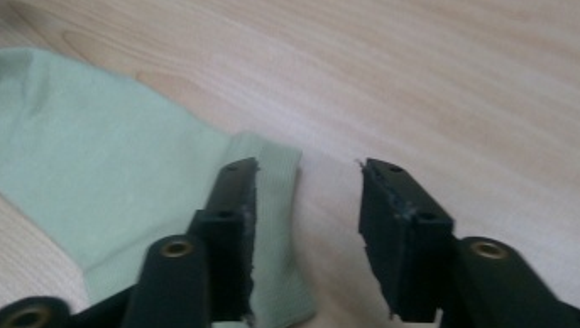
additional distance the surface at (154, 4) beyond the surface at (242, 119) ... 3.8 cm.
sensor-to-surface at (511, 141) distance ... 15.6 cm.
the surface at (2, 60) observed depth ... 17.5 cm.
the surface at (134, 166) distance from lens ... 15.6 cm.
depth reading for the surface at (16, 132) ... 16.6 cm.
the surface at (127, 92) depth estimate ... 17.5 cm.
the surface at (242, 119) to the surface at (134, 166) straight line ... 5.1 cm.
